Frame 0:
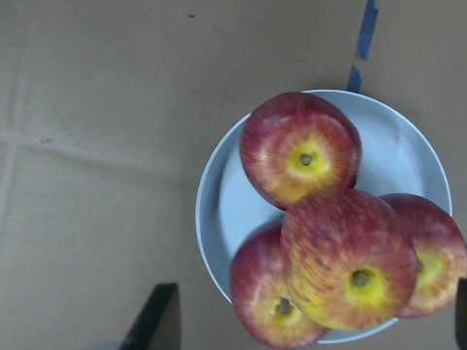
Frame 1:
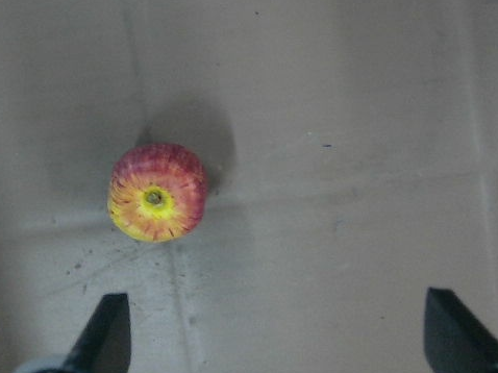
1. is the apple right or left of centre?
Left
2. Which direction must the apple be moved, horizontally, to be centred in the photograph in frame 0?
Left
